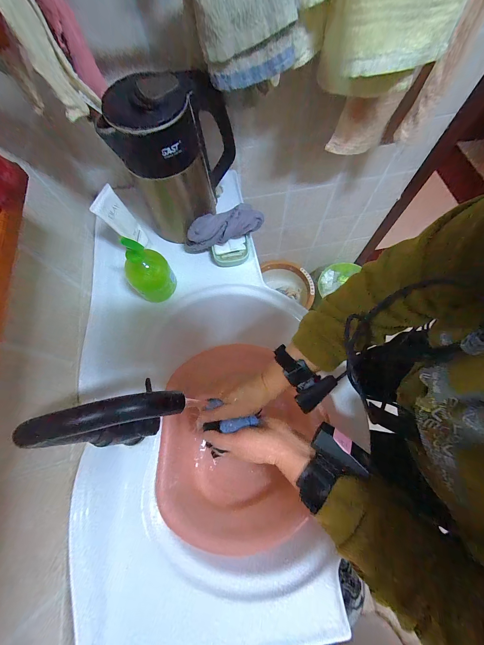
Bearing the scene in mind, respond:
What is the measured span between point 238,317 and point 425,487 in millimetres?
428

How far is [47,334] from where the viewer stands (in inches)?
14.35

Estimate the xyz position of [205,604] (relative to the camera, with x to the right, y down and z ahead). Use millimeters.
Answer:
(-53, 409, 346)

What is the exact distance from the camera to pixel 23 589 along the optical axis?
271 mm

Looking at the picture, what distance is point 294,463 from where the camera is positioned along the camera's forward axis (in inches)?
12.48

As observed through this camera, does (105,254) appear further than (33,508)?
Yes

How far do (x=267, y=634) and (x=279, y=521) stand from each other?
12.4cm

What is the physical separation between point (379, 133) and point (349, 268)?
1.956ft

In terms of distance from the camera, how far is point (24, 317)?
1.086ft

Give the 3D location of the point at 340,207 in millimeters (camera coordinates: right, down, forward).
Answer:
(335, -390, 809)

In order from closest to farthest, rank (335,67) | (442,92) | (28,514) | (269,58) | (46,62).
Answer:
1. (46,62)
2. (28,514)
3. (269,58)
4. (335,67)
5. (442,92)

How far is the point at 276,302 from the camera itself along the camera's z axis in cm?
52.1

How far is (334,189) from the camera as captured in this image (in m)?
0.737

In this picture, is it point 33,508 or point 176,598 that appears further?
point 176,598

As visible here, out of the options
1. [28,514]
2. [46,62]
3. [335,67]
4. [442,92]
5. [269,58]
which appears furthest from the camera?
[442,92]

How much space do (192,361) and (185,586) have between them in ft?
1.129

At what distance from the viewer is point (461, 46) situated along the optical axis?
399mm

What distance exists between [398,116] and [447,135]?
0.298m

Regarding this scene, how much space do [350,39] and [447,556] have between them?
2.056 feet

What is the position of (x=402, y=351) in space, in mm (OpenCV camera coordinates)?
(269, 49, 401)

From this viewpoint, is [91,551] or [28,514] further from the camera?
[91,551]

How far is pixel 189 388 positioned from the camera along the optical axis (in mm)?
475

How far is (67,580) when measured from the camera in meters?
0.325
